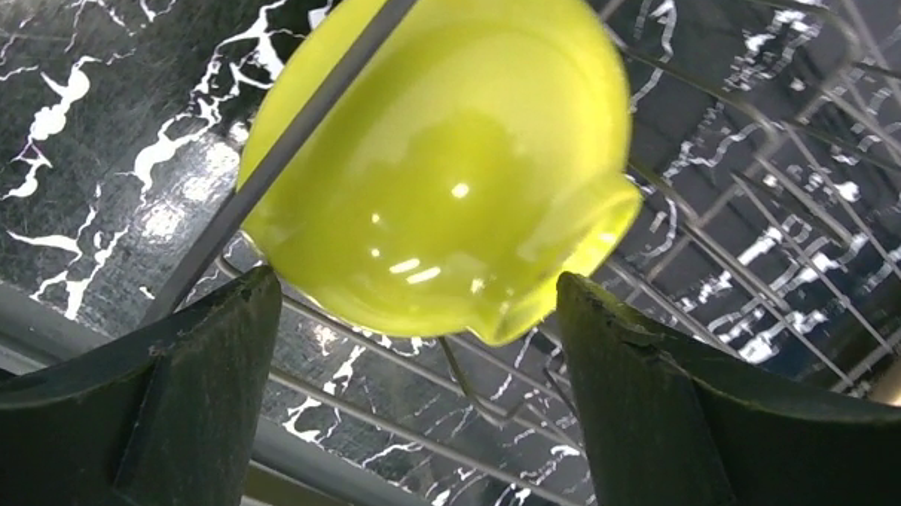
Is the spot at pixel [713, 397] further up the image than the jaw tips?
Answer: No.
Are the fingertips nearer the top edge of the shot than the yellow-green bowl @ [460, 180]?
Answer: No.
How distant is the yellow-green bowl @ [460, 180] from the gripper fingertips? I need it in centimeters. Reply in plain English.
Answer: Measured at the fingertips, my distance to the yellow-green bowl @ [460, 180] is 4.3 cm.
